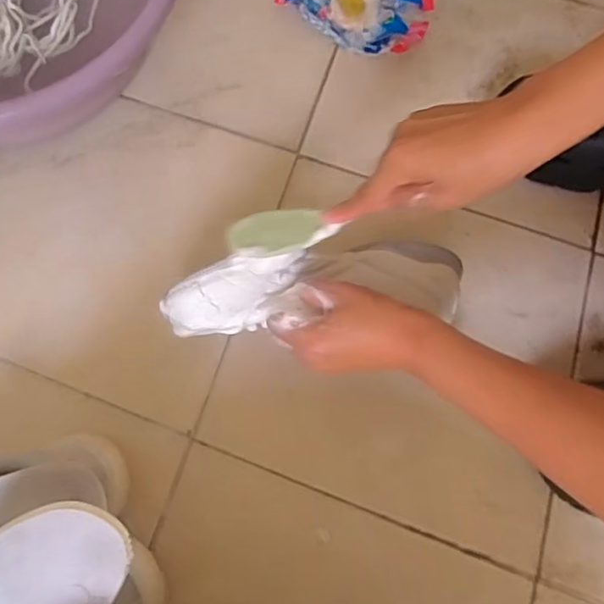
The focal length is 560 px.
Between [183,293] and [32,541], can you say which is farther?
[183,293]

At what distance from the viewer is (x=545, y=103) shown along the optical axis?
0.36 m

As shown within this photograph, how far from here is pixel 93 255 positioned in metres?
0.53

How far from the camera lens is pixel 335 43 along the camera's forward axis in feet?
2.01

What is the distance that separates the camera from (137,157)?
0.56 metres

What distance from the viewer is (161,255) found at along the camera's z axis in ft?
1.77

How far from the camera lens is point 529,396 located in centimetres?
35.1

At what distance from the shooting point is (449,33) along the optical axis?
0.64m

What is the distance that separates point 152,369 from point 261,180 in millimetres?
220

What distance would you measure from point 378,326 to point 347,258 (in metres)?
0.09

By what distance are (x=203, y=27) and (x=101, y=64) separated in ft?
0.71

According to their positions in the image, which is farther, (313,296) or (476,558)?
(476,558)

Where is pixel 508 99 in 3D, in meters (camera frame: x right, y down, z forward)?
(0.128, -0.130, 0.371)

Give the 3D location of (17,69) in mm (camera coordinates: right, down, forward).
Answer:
(-274, -224, 484)

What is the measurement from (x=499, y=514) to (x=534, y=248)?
245 mm

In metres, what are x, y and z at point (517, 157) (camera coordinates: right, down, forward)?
(0.130, -0.092, 0.368)

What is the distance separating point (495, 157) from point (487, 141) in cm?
1.2

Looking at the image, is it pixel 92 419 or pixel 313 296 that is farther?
pixel 92 419

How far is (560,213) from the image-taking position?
1.977 ft

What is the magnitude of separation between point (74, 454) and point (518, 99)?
0.40 metres

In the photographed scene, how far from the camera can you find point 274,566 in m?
0.48

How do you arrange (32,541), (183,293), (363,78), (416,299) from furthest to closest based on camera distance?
1. (363,78)
2. (416,299)
3. (183,293)
4. (32,541)

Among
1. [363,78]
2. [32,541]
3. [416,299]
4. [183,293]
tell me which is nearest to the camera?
[32,541]
